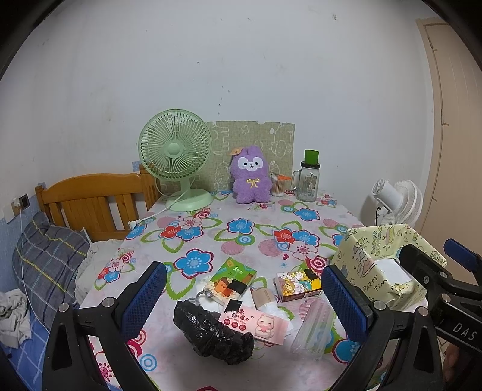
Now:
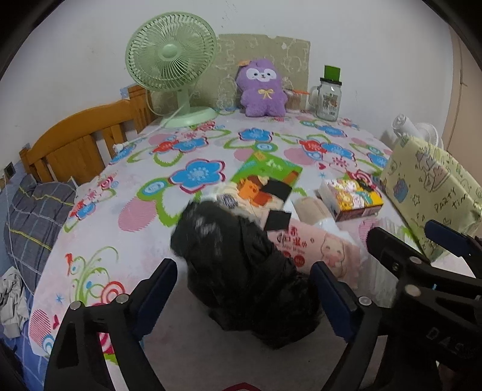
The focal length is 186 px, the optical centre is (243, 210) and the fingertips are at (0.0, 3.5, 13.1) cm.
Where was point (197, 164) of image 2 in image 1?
[194, 254]
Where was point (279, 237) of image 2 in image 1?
[233, 314]
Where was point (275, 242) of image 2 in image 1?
[230, 317]
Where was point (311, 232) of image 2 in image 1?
[252, 312]
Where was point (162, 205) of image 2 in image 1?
[169, 285]
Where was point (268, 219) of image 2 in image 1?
[228, 305]
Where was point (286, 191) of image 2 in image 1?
[242, 288]
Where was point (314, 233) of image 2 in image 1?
[254, 313]
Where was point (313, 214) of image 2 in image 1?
[262, 299]
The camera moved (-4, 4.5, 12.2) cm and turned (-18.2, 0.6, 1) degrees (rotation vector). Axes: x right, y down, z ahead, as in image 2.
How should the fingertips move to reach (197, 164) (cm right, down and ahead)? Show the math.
In image 1: (194, 254)
Lens distortion: too large to triangulate
Depth by eye ≈ 28.3 cm
Right of the camera ≈ -7.3 cm
Down from the camera ≈ -7.2 cm
From the fingertips = (right, down, depth) - fingertips = (-7.3, -7.2, 28.3) - (0.0, 3.5, 13.1) = (-7.3, -10.7, 15.2) cm
Between the fingers? no
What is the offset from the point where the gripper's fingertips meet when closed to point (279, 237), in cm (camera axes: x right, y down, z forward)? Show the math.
In image 1: (233, 314)
Lens distortion: large, but it mostly cancels out here
Without the rotation = (233, 314) rotated by (18.2, -0.6, -1) degrees = (233, 246)
Shift in x = 233 - 279 = -46 px
Pixels from centre = 233 - 243 = -10 px
Depth = (focal length × move right - pixels from centre × move ahead) / shift = (186 × (-4) - (-10) × 12.2) / (-46) = (-744 - (-122)) / (-46) = -622 / (-46) = 13.5 cm
Right of the camera = (x - centre x) × depth / focal length = (279 - 243) × 13.5 / 186 = 2.6 cm
Down from the camera = (y - centre y) × depth / focal length = (237 - 210) × 13.5 / 186 = 2.0 cm
From the fingertips = (right, down, depth) - fingertips = (2.6, 2.0, 13.5) - (0.0, 3.5, 13.1) = (2.6, -1.5, 0.4) cm
Between the fingers? maybe
